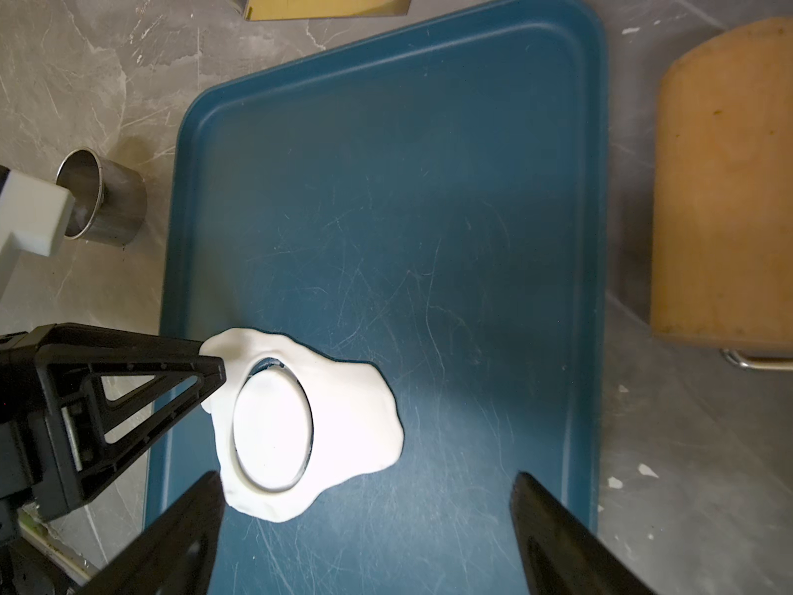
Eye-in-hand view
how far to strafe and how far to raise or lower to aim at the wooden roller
Right: 11.7 centimetres, up: 8.2 centimetres
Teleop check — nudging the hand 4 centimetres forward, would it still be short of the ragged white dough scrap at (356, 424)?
Yep
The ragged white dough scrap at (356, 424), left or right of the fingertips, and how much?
Left: 0.4 centimetres
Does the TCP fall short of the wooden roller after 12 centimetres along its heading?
Nope
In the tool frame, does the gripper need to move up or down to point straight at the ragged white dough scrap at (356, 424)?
Down
